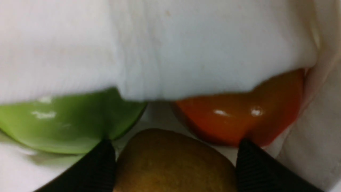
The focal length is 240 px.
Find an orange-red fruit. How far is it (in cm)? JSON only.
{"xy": [239, 114], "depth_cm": 10.7}
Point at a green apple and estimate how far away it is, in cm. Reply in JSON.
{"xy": [66, 125], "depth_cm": 10.3}
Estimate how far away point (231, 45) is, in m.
0.098
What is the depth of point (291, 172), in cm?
8.7
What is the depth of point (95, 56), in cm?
9.3
